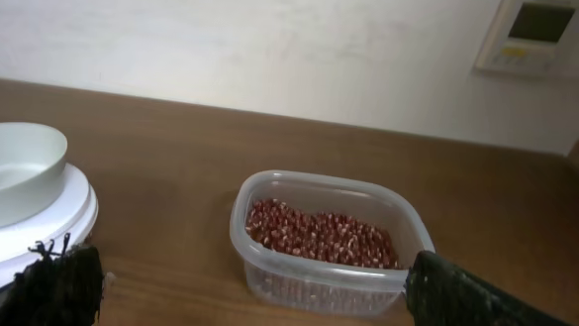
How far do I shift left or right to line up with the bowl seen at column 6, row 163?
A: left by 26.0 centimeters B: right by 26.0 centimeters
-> A: left by 26.0 centimeters
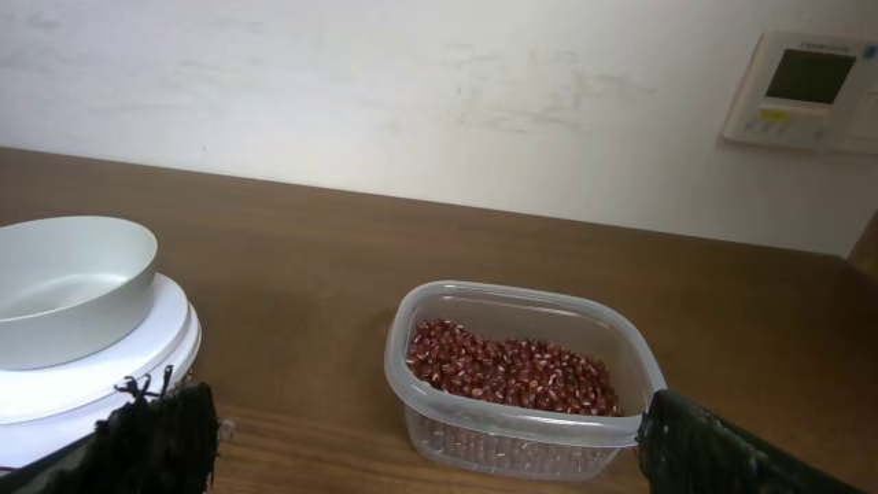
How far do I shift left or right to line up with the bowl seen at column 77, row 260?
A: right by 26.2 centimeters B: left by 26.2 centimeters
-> B: left by 26.2 centimeters
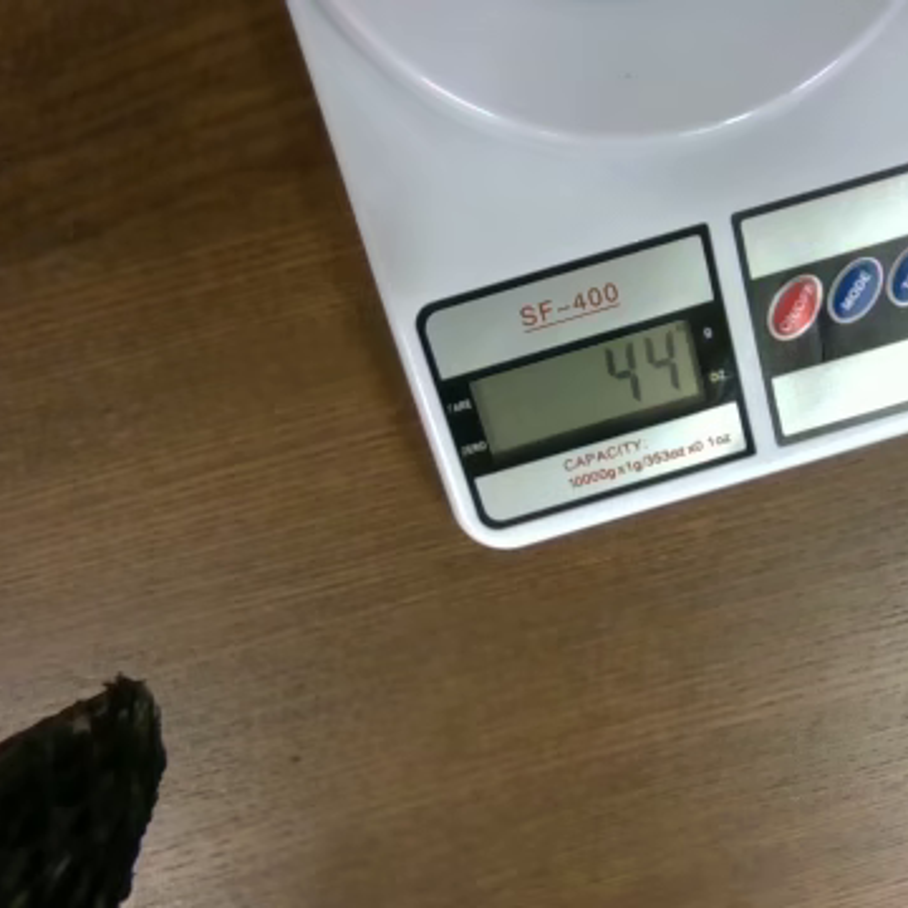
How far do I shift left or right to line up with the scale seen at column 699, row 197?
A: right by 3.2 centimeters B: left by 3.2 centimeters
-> A: right by 3.2 centimeters
